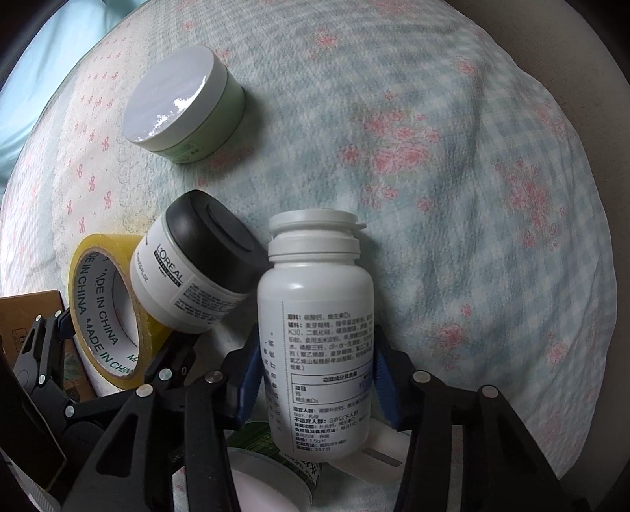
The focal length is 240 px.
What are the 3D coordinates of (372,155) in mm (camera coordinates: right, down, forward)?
(28, -57, 110)

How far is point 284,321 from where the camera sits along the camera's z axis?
0.081 m

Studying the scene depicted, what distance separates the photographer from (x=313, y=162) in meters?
0.114

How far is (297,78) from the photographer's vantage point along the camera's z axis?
11.2 centimetres

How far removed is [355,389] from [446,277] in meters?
0.070

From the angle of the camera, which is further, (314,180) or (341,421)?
(314,180)

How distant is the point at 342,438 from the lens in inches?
3.19

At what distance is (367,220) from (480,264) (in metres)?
0.066

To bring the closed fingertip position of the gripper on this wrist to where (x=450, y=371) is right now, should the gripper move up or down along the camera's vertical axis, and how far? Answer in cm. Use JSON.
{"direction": "down", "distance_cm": 2.0}

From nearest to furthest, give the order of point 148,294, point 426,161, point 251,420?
point 148,294, point 426,161, point 251,420

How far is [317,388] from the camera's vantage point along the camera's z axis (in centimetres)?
7.9

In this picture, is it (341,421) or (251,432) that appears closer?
(341,421)

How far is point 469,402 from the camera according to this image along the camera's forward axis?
6.4 cm

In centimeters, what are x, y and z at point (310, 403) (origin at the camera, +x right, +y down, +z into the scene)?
(-0.2, 4.9, 7.9)

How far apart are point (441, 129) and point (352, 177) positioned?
0.195 feet

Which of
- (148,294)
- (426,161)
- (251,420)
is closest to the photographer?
(148,294)

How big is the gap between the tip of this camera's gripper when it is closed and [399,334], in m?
0.044

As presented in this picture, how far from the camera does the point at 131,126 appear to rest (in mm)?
87

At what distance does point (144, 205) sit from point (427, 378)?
0.604ft

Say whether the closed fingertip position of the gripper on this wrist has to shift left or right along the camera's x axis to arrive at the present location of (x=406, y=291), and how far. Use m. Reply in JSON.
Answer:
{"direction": "right", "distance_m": 0.043}

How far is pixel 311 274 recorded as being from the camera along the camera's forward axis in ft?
0.271

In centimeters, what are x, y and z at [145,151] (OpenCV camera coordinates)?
(-12.5, -8.7, 12.8)

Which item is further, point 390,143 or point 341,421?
point 390,143

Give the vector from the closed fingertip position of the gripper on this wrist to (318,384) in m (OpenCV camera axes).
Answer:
(0.000, 0.004, -0.050)

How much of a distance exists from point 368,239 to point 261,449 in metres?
0.127

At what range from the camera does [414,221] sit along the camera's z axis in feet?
0.356

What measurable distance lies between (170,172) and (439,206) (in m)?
0.160
